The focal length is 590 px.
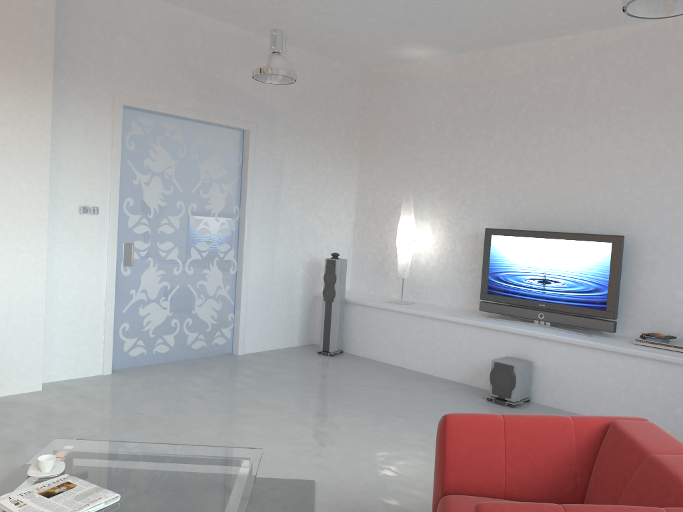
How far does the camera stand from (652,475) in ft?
6.99

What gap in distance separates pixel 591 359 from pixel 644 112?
7.47 feet

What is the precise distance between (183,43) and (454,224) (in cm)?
343

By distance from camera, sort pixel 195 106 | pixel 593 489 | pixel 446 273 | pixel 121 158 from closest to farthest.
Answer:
pixel 593 489 → pixel 121 158 → pixel 195 106 → pixel 446 273

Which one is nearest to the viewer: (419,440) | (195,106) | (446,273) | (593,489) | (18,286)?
(593,489)

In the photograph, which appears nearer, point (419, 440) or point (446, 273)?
point (419, 440)

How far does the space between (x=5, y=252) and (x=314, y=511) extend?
10.4 ft

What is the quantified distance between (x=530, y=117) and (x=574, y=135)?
1.70 ft

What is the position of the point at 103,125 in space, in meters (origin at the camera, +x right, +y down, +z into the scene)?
(-2.12, -1.16, 5.25)

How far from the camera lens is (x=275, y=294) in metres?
6.86

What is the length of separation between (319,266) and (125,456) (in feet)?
14.9

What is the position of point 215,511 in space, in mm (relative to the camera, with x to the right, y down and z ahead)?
(-526, 1062, 2462)

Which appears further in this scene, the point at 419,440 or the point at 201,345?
the point at 201,345

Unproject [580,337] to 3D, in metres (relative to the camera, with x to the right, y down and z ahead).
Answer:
(2.12, 0.72, 5.24)

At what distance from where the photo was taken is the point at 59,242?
16.6ft

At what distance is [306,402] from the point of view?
4.99 meters

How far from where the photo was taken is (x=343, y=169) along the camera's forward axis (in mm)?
7517

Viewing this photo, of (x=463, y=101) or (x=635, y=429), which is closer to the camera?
(x=635, y=429)

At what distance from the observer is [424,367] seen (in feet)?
20.5

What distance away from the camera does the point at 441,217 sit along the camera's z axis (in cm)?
681

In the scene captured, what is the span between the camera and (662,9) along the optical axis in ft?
10.2

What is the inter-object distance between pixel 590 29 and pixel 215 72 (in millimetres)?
3677

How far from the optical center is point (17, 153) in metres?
4.58
